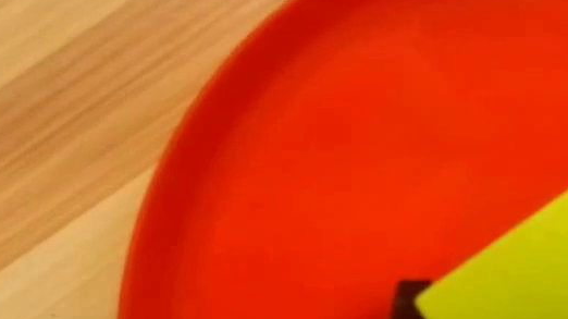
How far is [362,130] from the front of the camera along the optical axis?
0.594 feet

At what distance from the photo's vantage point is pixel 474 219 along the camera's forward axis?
18.2cm

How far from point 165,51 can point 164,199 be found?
1.34 inches

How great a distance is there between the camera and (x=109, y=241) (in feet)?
0.611

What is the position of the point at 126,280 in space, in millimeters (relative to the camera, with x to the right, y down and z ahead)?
(-32, 25, 171)

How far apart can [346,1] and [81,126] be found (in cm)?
6.4

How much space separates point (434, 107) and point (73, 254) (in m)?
0.087

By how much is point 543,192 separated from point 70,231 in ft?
0.352

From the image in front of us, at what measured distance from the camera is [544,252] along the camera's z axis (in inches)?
5.62

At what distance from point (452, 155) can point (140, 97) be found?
7.0 centimetres

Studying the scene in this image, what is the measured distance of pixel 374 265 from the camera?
182mm

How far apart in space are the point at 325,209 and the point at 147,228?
39 millimetres

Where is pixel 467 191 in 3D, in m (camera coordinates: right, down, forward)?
(0.042, 0.007, 0.181)

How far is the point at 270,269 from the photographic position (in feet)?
0.597

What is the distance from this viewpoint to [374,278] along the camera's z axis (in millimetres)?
182

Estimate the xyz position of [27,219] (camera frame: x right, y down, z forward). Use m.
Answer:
(-0.055, 0.014, 0.186)

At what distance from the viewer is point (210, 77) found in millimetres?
185

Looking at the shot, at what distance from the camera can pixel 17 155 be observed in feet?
0.609
